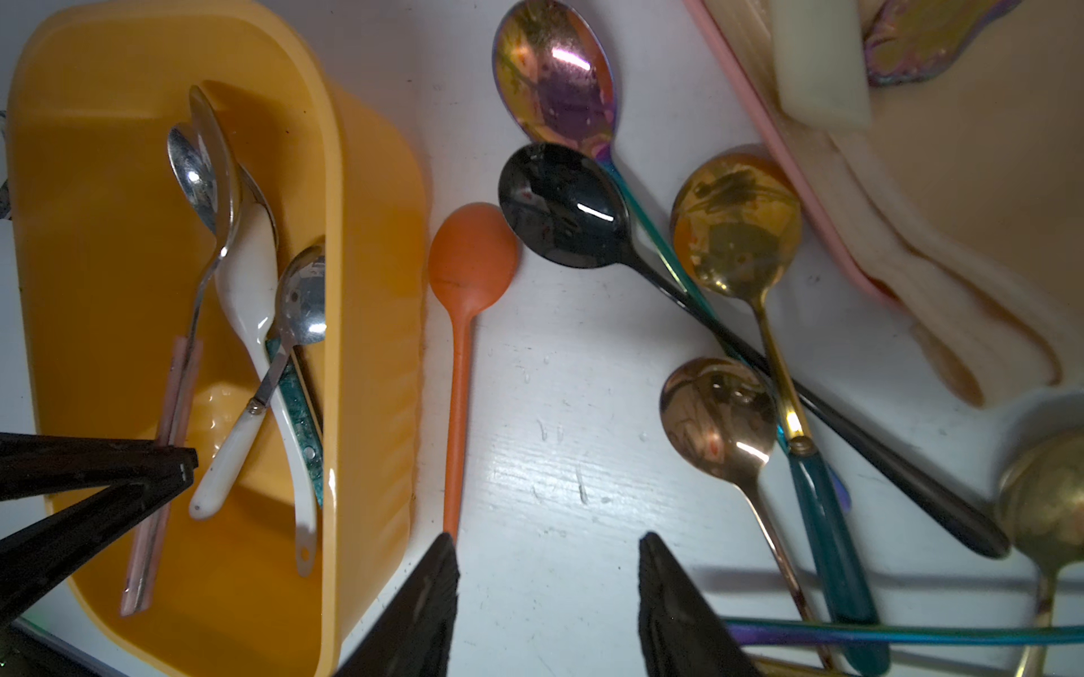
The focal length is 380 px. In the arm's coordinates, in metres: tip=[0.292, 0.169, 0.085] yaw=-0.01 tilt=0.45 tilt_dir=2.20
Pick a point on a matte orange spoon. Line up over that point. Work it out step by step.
Matte orange spoon: pixel (469, 253)
Where the gripper would land: (589, 442)
Offset right in the picture ≈ -0.048 m
Offset up in the picture ≈ 0.076 m
Picture right, in the arm's axes = (cos(yaw), sin(yaw)) = (cos(-0.01), sin(-0.01)) = (1.000, -0.010)
Picture up, in the arm's axes = (-sin(yaw), cos(yaw)) = (0.010, 1.000)
Move = offset right * picture right + offset up * picture up = -0.048 * (1.000, -0.010) + 0.076 * (0.010, 1.000) = (-0.047, 0.076) m
New position = tip + move = (0.292, 0.169) + (-0.047, 0.076) = (0.245, 0.245) m
Length of the move = sqrt((-0.047)^2 + 0.076^2) = 0.089 m
Lined up already (within 0.02 m)? 0.089 >= 0.02, so no
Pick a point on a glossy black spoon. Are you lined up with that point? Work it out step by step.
Glossy black spoon: pixel (557, 205)
Where the gripper would land: (589, 442)
Offset right in the picture ≈ -0.008 m
Offset up in the picture ≈ 0.089 m
Picture right, in the arm's axes = (cos(yaw), sin(yaw)) = (cos(-0.01), sin(-0.01)) = (1.000, -0.010)
Picture up, in the arm's axes = (-sin(yaw), cos(yaw)) = (0.010, 1.000)
Move = offset right * picture right + offset up * picture up = -0.008 * (1.000, -0.010) + 0.089 * (0.010, 1.000) = (-0.007, 0.089) m
New position = tip + move = (0.292, 0.169) + (-0.007, 0.089) = (0.285, 0.258) m
Length of the move = sqrt((-0.007)^2 + 0.089^2) = 0.089 m
Lined up (within 0.02 m)? 0.089 >= 0.02, so no
